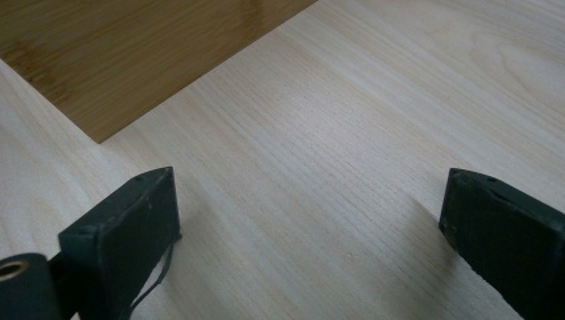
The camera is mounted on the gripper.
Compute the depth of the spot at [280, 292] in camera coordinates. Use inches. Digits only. 3.7
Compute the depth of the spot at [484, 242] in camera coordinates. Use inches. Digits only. 2.7
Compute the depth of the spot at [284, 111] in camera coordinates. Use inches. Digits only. 5.1
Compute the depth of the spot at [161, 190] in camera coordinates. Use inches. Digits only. 3.0
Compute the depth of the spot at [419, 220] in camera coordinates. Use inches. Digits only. 4.1
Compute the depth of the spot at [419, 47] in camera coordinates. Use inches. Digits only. 5.8
